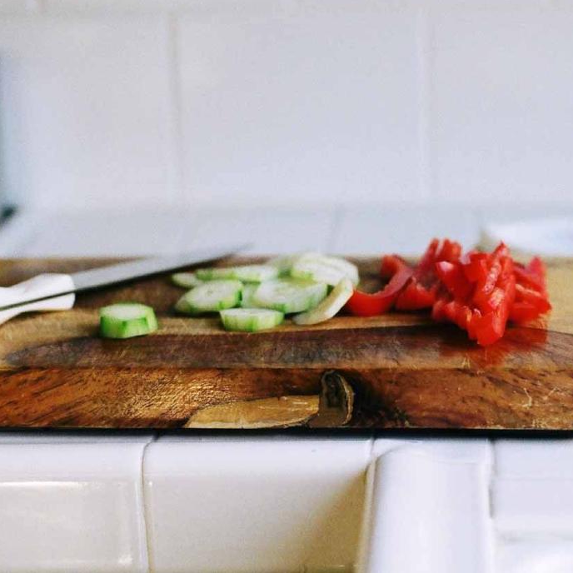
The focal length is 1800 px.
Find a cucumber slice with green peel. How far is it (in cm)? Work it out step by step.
Pixel: (289, 295)
Opposite edges: (254, 296), (326, 293)
Apparent size = √((326 − 254)² + (296 − 293)²) = 72 px
True size ≈ 3.7 cm
Distance = focal length × true size / apparent size = 1800 × 3.7 / 72 = 92.5 cm
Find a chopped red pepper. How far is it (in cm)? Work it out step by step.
Pixel: (463, 289)
Opposite edges: (356, 293), (548, 293)
Apparent size = 548 − 356 = 192 px
True size ≈ 9.6 cm
Distance = focal length × true size / apparent size = 1800 × 9.6 / 192 = 90.0 cm
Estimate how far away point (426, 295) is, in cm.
91.0
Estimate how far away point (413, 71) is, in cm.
126.6
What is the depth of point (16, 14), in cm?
125.9
